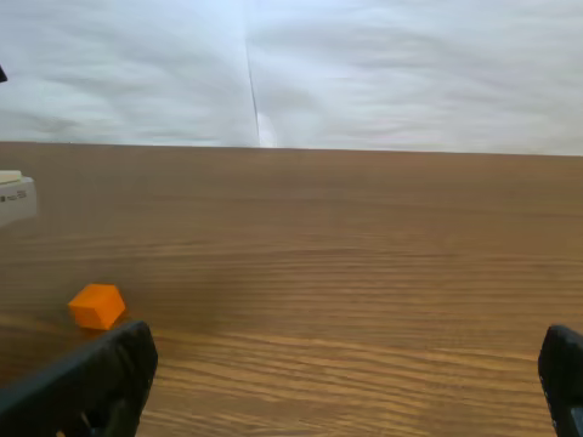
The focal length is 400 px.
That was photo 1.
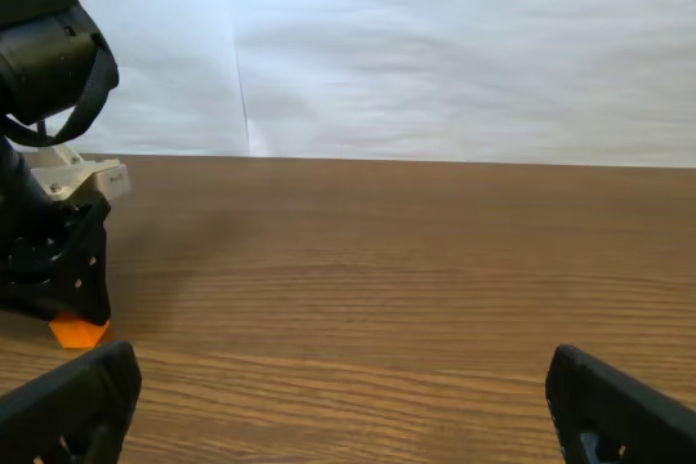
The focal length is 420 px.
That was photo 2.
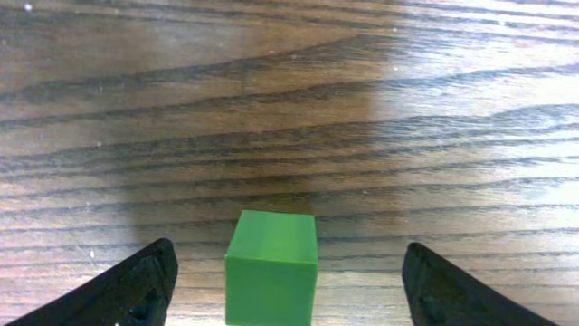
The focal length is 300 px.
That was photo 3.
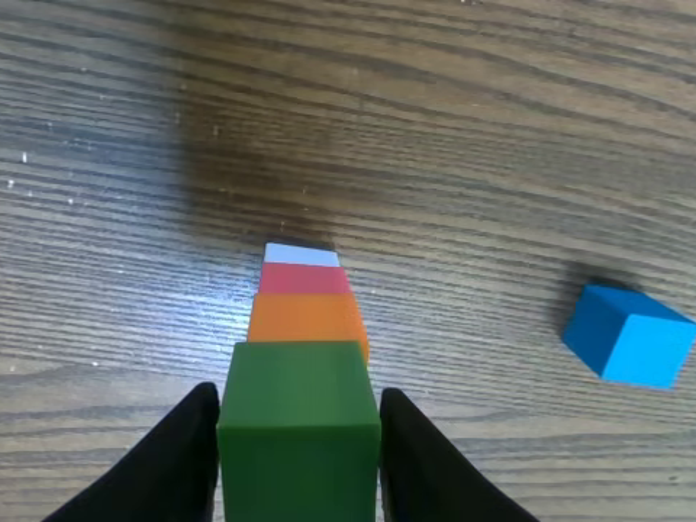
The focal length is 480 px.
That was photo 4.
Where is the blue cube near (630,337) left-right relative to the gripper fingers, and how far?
right by 112 millimetres

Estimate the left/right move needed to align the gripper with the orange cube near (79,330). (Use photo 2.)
left by 204 millimetres

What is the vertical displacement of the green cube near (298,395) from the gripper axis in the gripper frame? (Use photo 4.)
up by 15 millimetres

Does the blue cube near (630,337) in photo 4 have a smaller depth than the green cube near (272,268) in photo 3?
nope

